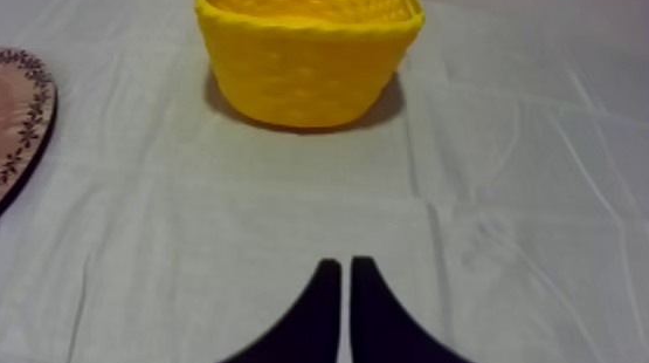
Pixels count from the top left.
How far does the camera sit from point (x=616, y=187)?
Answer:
15 in
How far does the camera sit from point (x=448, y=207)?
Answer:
14 in
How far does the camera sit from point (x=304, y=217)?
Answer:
13 in
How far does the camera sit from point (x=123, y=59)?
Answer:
17 in
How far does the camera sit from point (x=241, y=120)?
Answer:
15 in
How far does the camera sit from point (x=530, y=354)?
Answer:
11 in
